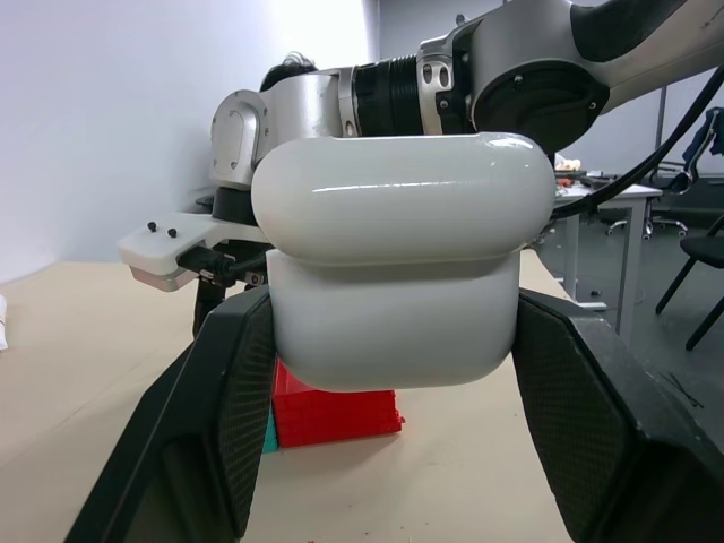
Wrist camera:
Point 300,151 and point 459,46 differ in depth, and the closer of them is point 300,151.
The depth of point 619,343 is 6.8 centimetres.
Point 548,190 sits 7.9 centimetres from the camera.
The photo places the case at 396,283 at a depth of 8.3 centimetres.
